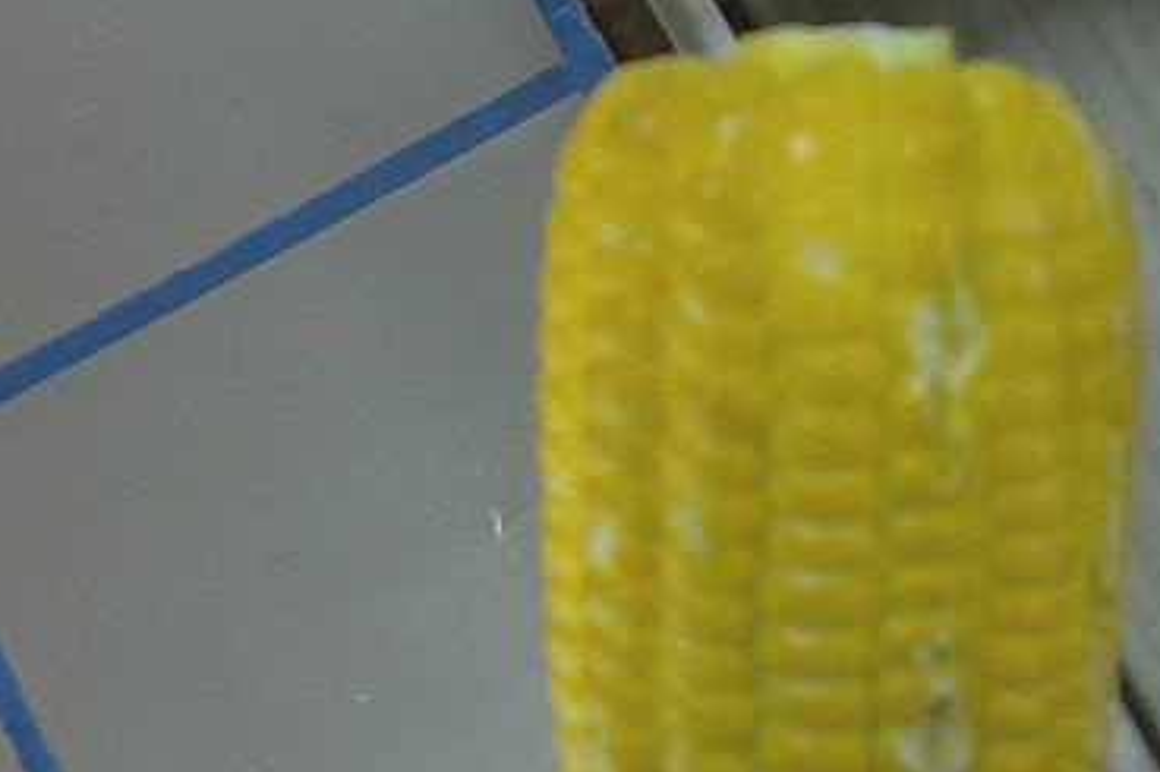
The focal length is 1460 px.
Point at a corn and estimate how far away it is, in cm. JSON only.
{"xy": [840, 282], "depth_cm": 9.9}
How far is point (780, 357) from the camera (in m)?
0.101
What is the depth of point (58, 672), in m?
0.438
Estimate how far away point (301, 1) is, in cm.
43.1
